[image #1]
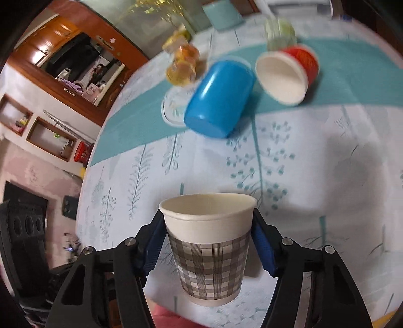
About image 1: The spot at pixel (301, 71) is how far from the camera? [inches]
4.6 inches
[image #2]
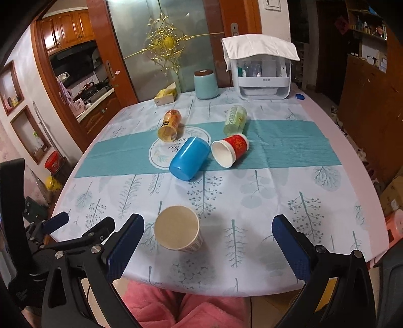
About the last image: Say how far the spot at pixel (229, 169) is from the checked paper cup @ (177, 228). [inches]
8.6 inches
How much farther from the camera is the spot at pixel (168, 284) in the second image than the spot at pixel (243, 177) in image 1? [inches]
2.5 inches
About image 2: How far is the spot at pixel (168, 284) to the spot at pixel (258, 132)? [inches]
19.1 inches
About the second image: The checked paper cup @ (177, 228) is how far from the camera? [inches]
8.9 inches
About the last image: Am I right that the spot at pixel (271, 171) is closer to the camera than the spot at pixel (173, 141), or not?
yes
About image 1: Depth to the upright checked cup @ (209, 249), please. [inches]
3.3 inches
